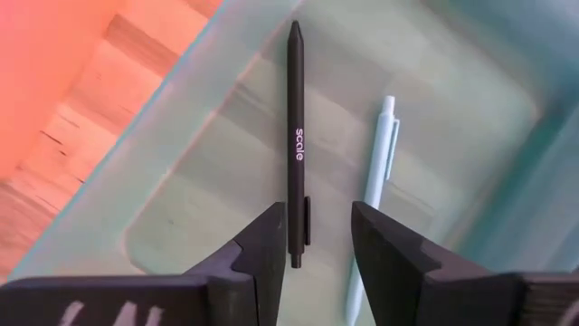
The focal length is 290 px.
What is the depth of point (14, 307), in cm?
3.5
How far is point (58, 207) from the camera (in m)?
0.17
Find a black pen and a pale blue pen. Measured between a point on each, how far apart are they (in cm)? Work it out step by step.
Black pen: at (296, 136), depth ≈ 17.4 cm
Pale blue pen: at (375, 181), depth ≈ 18.1 cm
Offset in the image plane ≈ 5.6 cm
Depth offset = 18.1 − 17.4 = 0.7 cm
Distance = √(offset in the image plane² + depth offset²) = √(5.6² + 0.7²) = 5.6 cm
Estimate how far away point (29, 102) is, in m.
0.17
